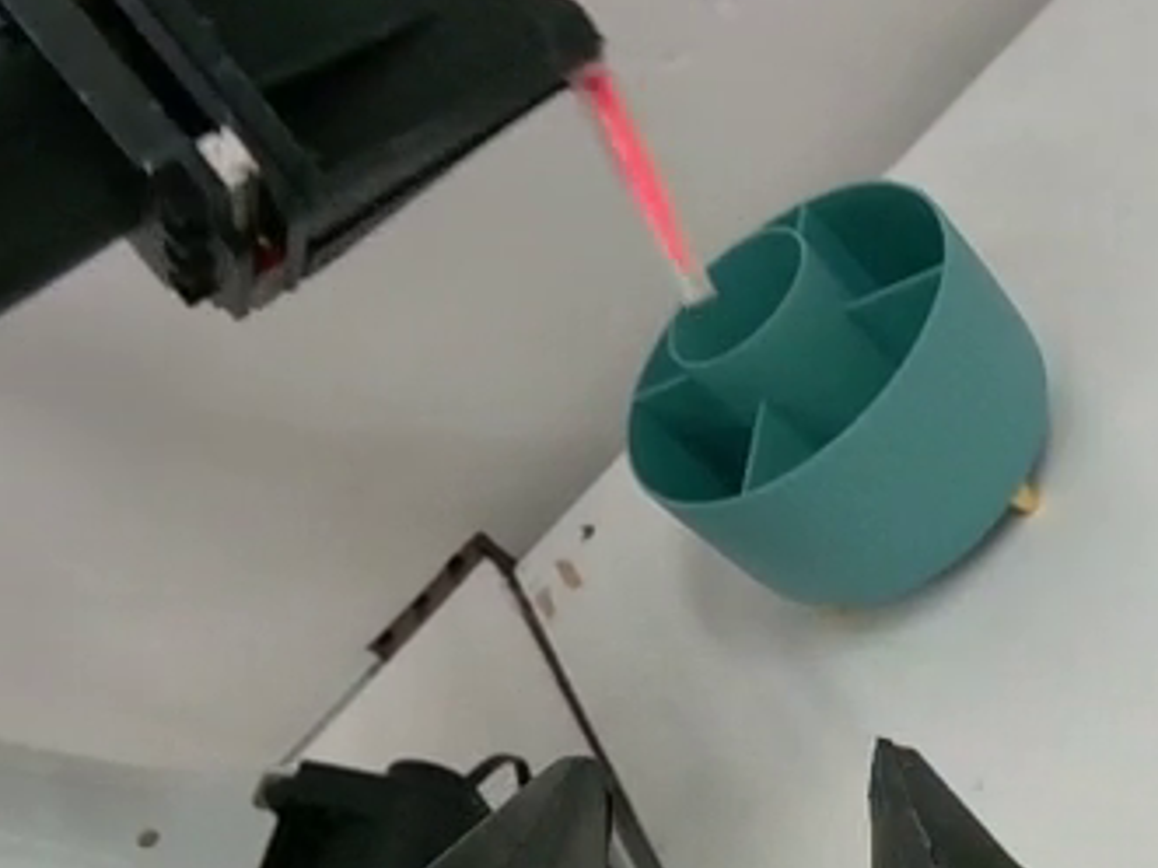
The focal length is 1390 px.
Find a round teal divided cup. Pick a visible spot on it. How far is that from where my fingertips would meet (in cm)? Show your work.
Where the fingertips would meet: pixel (738, 783), depth ≈ 14.9 cm
Round teal divided cup: pixel (837, 418), depth ≈ 48.8 cm
Ahead = object depth - fingertip depth = 48.8 - 14.9 = 33.9 cm
Right of the fingertips ≈ 2.3 cm
Down from the fingertips ≈ -8.5 cm
Straight-line distance = √(ahead² + right² + down²) = √(33.9² + 2.3² + (-8.5)²) = 35.0 cm
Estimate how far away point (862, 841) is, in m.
0.483
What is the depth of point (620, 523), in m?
0.686
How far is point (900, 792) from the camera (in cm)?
12.7
